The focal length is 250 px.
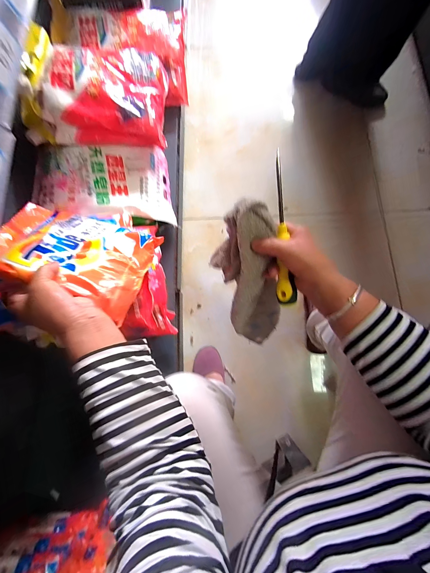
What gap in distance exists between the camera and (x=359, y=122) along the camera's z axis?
97.1cm

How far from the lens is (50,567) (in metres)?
0.410

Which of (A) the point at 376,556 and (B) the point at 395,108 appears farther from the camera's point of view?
(B) the point at 395,108

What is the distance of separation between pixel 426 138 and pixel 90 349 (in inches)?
50.31

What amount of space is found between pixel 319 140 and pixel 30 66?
97.4cm

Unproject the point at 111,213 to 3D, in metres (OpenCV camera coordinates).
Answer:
(-0.247, -0.176, 0.591)

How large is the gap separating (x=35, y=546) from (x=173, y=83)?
1127 mm

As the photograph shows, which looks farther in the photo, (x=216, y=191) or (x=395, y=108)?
(x=395, y=108)

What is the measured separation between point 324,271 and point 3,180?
30.2 centimetres

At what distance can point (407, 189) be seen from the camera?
2.921 ft

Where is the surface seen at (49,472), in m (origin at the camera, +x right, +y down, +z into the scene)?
(-0.383, 0.430, 0.573)

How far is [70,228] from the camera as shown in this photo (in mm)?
435

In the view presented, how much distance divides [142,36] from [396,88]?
997 millimetres

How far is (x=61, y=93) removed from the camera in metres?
0.544

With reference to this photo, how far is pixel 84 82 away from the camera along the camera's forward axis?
0.561 m

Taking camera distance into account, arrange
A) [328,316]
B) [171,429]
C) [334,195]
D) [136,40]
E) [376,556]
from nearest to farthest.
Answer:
1. [376,556]
2. [171,429]
3. [328,316]
4. [136,40]
5. [334,195]

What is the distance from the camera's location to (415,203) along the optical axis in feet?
2.911

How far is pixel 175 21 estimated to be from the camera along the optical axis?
2.457ft

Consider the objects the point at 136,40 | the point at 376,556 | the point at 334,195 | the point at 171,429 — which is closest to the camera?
the point at 376,556

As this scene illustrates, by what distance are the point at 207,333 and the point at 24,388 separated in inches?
18.98

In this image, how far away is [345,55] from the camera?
33.85 inches

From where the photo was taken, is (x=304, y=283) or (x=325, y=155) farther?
(x=325, y=155)

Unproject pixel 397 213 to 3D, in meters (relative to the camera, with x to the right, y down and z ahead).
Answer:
(0.598, -0.240, 0.811)
